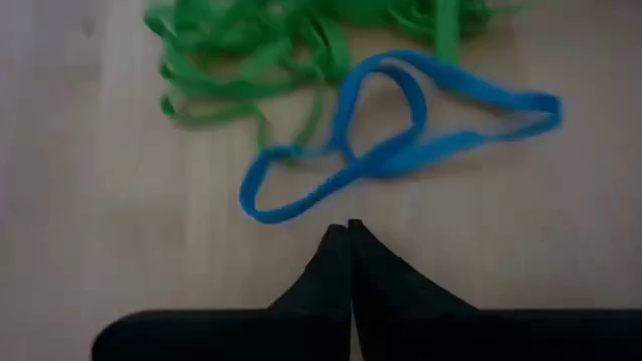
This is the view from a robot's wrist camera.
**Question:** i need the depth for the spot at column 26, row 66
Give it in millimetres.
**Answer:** 147 millimetres from the camera.

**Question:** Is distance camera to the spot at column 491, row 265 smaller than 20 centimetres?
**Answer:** yes

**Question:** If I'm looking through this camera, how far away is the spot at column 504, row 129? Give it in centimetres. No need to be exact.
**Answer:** 11 centimetres.

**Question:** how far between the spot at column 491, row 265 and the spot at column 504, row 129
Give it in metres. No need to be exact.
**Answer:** About 0.05 metres, straight-line.

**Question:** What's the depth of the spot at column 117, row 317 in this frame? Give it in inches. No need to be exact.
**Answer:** 4 inches from the camera.

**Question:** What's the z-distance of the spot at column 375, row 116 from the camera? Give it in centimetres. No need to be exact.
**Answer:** I'd say 12 centimetres.

